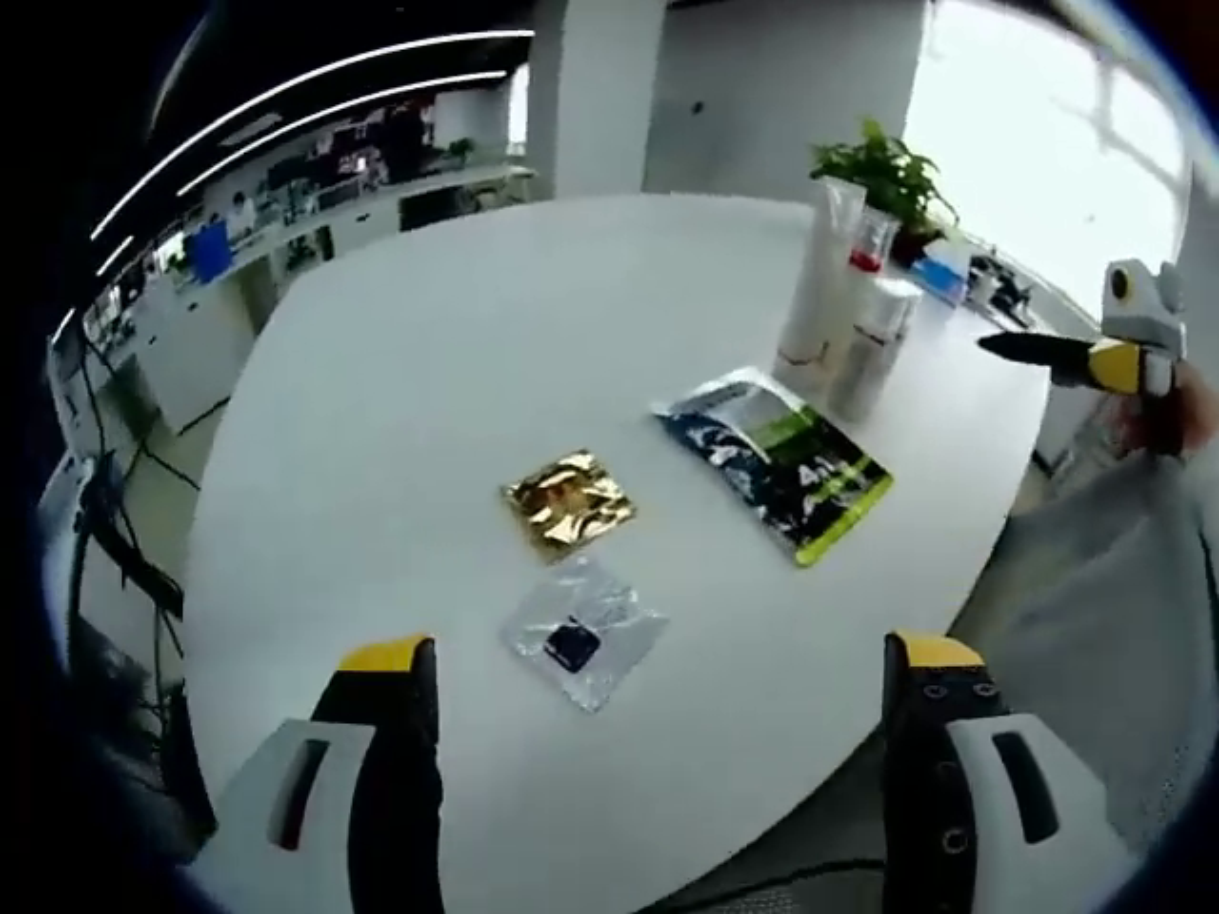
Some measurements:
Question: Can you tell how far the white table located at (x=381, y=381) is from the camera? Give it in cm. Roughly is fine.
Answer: about 31 centimetres

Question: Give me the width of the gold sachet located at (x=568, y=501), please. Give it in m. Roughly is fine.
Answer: about 0.06 metres

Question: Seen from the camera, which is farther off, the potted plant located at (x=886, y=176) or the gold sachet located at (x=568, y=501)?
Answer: the potted plant

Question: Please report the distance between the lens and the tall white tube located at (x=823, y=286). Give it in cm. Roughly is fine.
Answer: about 26 centimetres

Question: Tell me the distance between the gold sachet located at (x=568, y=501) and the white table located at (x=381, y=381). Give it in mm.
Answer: about 238 millimetres

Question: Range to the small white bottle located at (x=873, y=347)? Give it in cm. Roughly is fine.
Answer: about 26 centimetres

